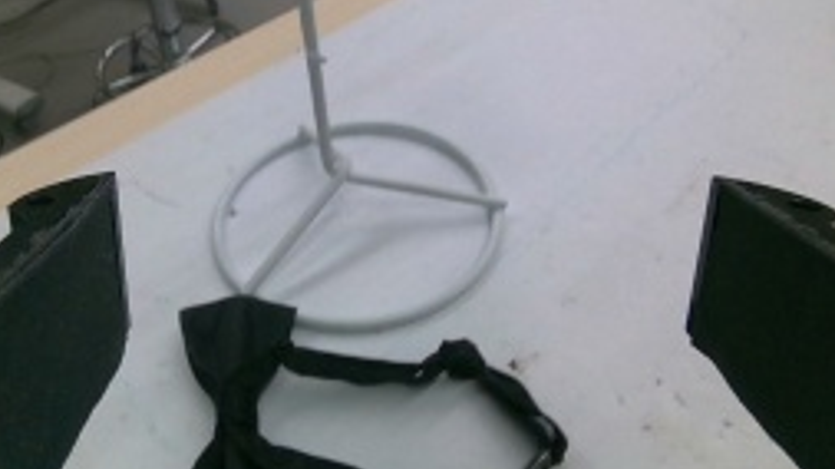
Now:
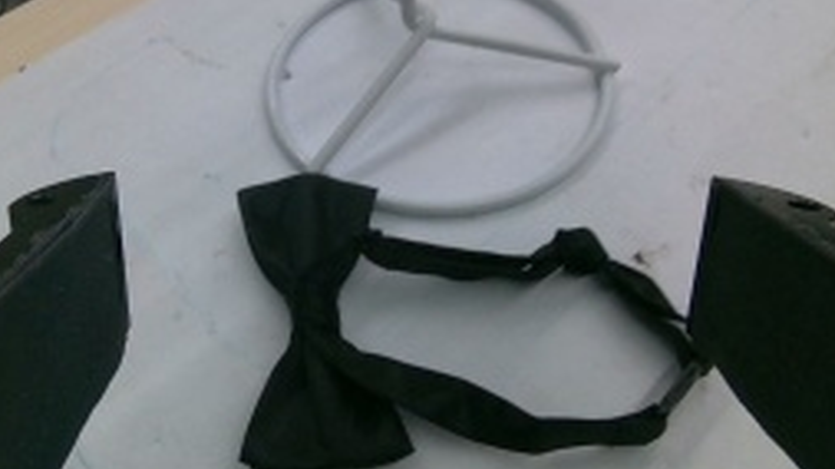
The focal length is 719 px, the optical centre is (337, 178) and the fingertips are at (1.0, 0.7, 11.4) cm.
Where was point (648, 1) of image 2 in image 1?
[536, 149]
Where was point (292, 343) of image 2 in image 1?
[215, 438]
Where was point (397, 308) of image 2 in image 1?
[308, 411]
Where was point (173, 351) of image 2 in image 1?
[117, 448]
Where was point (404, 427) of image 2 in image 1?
out of view
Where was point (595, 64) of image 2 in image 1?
[487, 202]
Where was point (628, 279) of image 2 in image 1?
[502, 383]
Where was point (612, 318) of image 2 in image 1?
[486, 417]
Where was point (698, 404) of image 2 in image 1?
out of view
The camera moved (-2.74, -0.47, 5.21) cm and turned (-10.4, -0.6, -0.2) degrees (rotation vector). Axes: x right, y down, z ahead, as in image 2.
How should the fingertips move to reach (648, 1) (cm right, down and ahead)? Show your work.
Same point in image 1: (536, 149)
Lens distortion: small
Without the rotation = (536, 149) rotated by (10.4, 0.6, 0.2) degrees = (549, 16)
Disparity in x = 549 - 648 = -99 px
Pixels from centre = 549 - 337 = 212 px
Depth = (focal length × move right - pixels from centre × move ahead) / disparity = (719 × (-2.74) - 212 × 5.21) / (-99) = (-1970.06 - 1104.52) / (-99) = -3074.58 / (-99) = 31.1 cm
Right of the camera = (x - centre x) × depth / focal length = (648 - 337) × 31.1 / 719 = 13.5 cm
Down from the camera = (y - centre y) × depth / focal length = (1 - 178) × 31.1 / 719 = -7.7 cm
From the fingertips = (right, down, depth) - fingertips = (13.5, -7.7, 31.1) - (1.0, 0.7, 11.4) = (12.5, -8.4, 19.7) cm
Would the fingertips close on that exact spot? no
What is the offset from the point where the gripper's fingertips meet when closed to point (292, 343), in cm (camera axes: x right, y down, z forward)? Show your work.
Same point in image 1: (215, 438)
Lens distortion: small
Without the rotation = (215, 438) rotated by (10.4, 0.6, 0.2) degrees = (228, 297)
Disparity in x = 228 - 292 = -64 px
Pixels from centre = 228 - 337 = -109 px
Depth = (focal length × move right - pixels from centre × move ahead) / disparity = (719 × (-2.74) - (-109) × 5.21) / (-64) = (-1970.06 - (-567.89)) / (-64) = -1402.17 / (-64) = 21.9 cm
Right of the camera = (x - centre x) × depth / focal length = (292 - 337) × 21.9 / 719 = -1.4 cm
Down from the camera = (y - centre y) × depth / focal length = (343 - 178) × 21.9 / 719 = 5.0 cm
From the fingertips = (right, down, depth) - fingertips = (-1.4, 5.0, 21.9) - (1.0, 0.7, 11.4) = (-2.4, 4.3, 10.5) cm
Would the fingertips close on that exact spot? no
